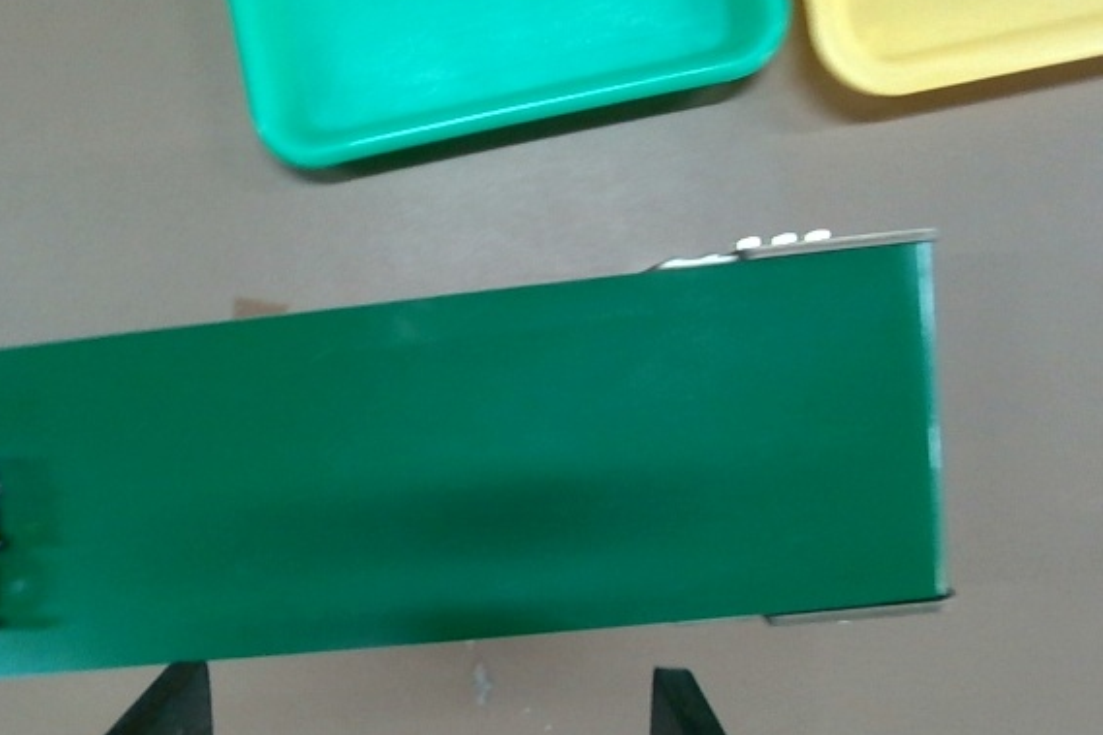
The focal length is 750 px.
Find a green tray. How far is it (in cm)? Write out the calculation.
Position in the image: (394, 45)
Edge pixels: (241, 55), (770, 55)
Span in the image = 770 - 241 = 529 px
Actual span ~ 24.5 cm
Distance = focal length * actual span / span in the image = 750 * 24.5 / 529 = 34.7 cm
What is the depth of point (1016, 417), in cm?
37.2
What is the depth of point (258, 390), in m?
0.319
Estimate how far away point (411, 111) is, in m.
0.372
